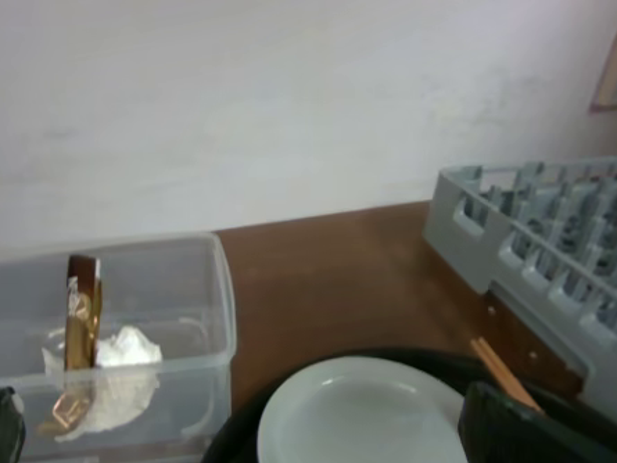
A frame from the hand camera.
Would the gripper have to move left or right to meet the plate at 357,438? Reply in plain English.
Answer:
Aligning the TCP with the plate at 357,438 requires a shift to the right.
What vertical offset, in the gripper frame, lies between the plate at 357,438 and the gripper's approach axis? Reply in plain English.
Answer:
The up/down offset of the plate at 357,438 from the tool axis, in the gripper's frame, is 230 millimeters down.
How far forward must the end effector still travel before its fingertips come level with the plate at 357,438? Reply in plain English.
Answer:
The axial distance from the jaws to the plate at 357,438 is 193 millimeters.
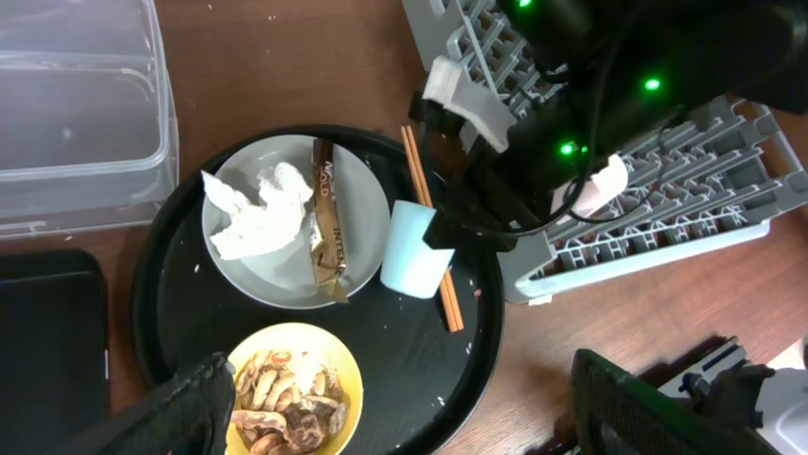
Would the gripper have to move left or right to meet the plate at 273,277? Reply in plain English.
Answer:
Aligning the TCP with the plate at 273,277 requires a shift to the left.
How far forward must the end effector still travel before its fingertips come level with the plate at 273,277? Reply in plain English.
Answer:
The axial distance from the jaws to the plate at 273,277 is 271 millimeters.
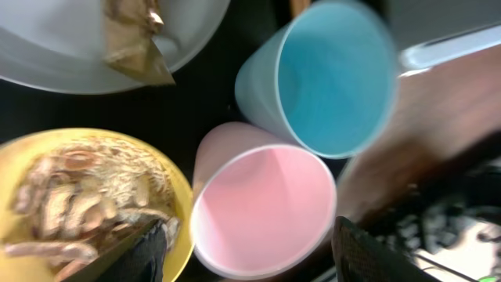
Would the gripper have to move left or right to meet the plate at 51,28? Reply in plain English.
Answer:
Aligning the TCP with the plate at 51,28 requires a shift to the left.
How far forward must the end effector still travel before its fingertips come level with the plate at 51,28? Reply in plain English.
Answer:
The axial distance from the jaws to the plate at 51,28 is 94 millimeters.
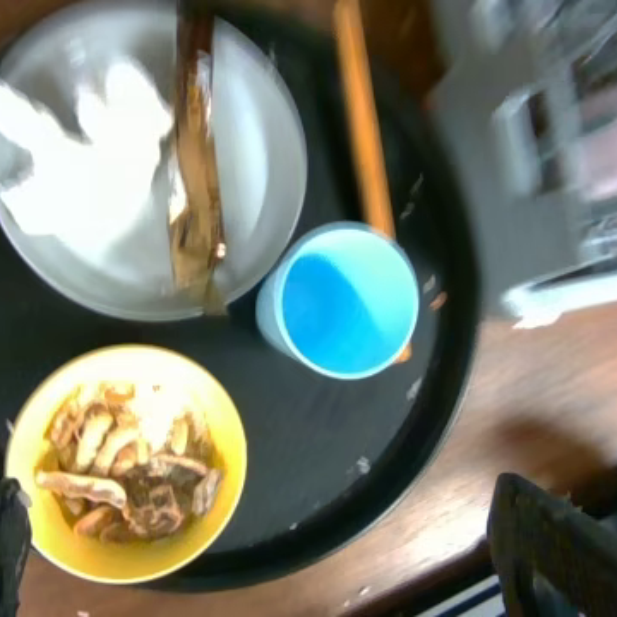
Would the gripper have to move left or right to meet the plate at 112,275? Reply in plain English.
Answer:
Aligning the TCP with the plate at 112,275 requires a shift to the left.
How far forward must the end effector still travel before its fingertips come level with the plate at 112,275? Reply in plain English.
Answer:
The axial distance from the jaws to the plate at 112,275 is 238 millimeters.
